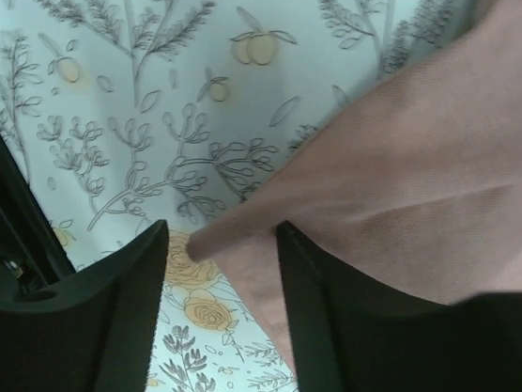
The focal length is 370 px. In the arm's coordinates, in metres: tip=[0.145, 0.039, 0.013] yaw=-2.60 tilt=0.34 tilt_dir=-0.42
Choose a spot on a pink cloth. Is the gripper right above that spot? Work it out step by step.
Pink cloth: pixel (407, 189)
Going straight down, the gripper lands at: (222, 227)
Offset right in the picture ≈ 0.060 m
Offset up in the picture ≈ 0.035 m
Picture right, in the arm's axes = (cos(yaw), sin(yaw)) = (cos(-2.60), sin(-2.60)) = (-0.857, -0.516)
Picture up, in the arm's axes = (-sin(yaw), cos(yaw)) = (0.516, -0.857)
Move = offset right × picture right + offset up × picture up = 0.060 × (-0.857, -0.516) + 0.035 × (0.516, -0.857) = (-0.033, -0.061) m
Target = tip + move = (0.145, 0.039) + (-0.033, -0.061) = (0.112, -0.022) m
Distance to move = √((-0.033)² + (-0.061)²) = 0.069 m
Lined up (within 0.02 m)? 0.069 ≥ 0.02, so no
